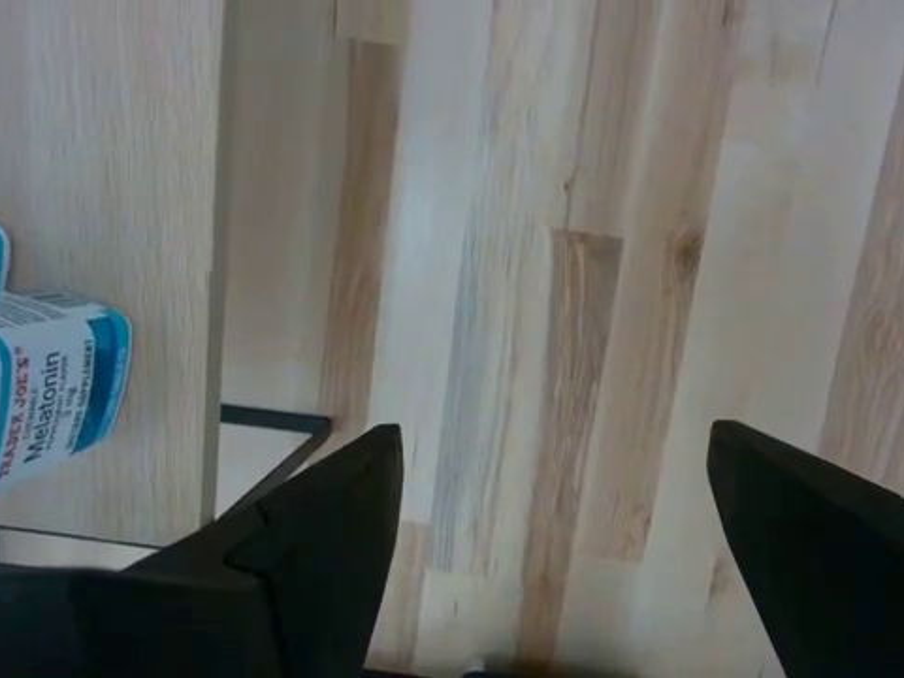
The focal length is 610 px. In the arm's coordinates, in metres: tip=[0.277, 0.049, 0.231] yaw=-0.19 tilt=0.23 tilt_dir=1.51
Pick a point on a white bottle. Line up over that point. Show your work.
White bottle: pixel (10, 360)
Going straight down, the gripper lands at: (532, 326)
Gap right in the image ≈ -0.136 m
Gap up in the image ≈ 0.010 m (as if seen from straight overhead; perspective puts the point's pixel below the landing spot)
Image right, in the arm's axes = (cos(yaw), sin(yaw)) = (cos(-0.19), sin(-0.19)) = (0.982, -0.189)
Image up, in the arm's axes = (-sin(yaw), cos(yaw)) = (0.189, 0.982)
Move = gap right × image right + gap up × image up = -0.136 × (0.982, -0.189) + 0.010 × (0.189, 0.982) = (-0.132, 0.036) m
Goal = tip + move = (0.277, 0.049) + (-0.132, 0.036) = (0.145, 0.085) m
Distance to move = √((-0.132)² + 0.036²) = 0.137 m
Lined up to begin with (within 0.02 m)? 0.137 ≥ 0.02, so no
